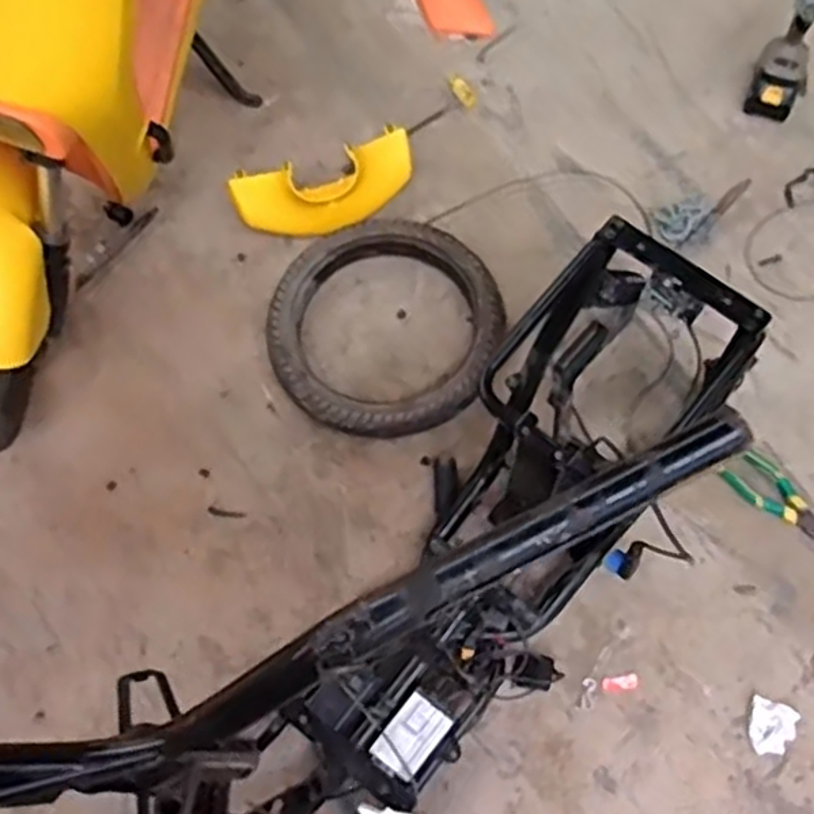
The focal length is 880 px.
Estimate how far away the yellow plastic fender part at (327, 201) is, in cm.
142.2
